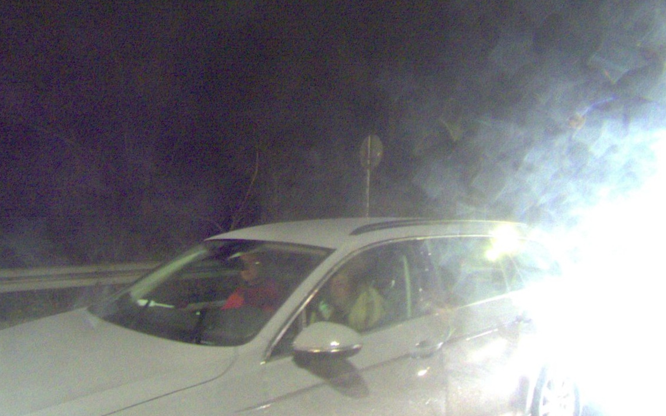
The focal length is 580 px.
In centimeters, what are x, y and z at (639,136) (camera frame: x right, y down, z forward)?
(1520, -344, 3070)

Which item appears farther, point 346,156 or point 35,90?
point 346,156

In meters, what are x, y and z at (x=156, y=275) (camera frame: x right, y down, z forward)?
(-1.06, 0.39, 3.42)

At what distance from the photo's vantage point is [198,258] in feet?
10.7

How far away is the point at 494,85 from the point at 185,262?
78.8 ft

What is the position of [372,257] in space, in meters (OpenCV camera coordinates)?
(0.21, 0.26, 3.17)

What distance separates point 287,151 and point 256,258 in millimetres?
12937

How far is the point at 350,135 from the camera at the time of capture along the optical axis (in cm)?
2353

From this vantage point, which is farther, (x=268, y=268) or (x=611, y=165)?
(x=611, y=165)

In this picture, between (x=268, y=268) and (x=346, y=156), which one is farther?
(x=346, y=156)

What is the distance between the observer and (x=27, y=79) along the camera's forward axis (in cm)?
1392

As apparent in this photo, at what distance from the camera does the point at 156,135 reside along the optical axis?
17321mm

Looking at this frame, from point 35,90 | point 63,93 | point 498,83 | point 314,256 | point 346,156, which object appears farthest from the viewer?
point 498,83

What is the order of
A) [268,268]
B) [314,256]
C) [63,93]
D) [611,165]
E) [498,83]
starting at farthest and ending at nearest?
[611,165], [498,83], [63,93], [268,268], [314,256]

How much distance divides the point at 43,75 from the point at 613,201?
26.5 m

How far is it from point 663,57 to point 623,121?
20.1 metres

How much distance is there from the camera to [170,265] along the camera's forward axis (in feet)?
11.6

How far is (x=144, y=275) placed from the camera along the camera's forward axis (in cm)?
349

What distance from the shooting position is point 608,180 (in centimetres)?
3374

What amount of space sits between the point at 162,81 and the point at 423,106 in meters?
11.2

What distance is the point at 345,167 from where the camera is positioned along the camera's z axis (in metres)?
24.0

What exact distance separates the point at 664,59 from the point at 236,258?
5217 cm

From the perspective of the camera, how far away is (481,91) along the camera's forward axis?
26946 mm
